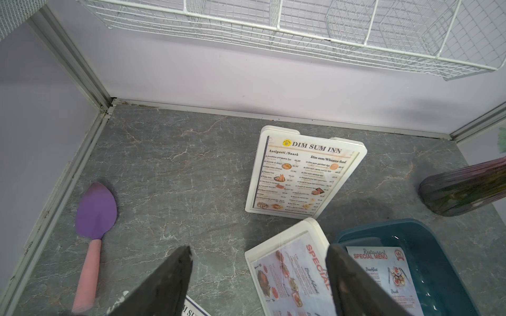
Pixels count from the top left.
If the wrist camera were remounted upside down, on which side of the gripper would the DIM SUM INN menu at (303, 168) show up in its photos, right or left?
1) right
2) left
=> 2
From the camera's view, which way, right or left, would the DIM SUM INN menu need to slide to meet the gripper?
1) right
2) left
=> 2
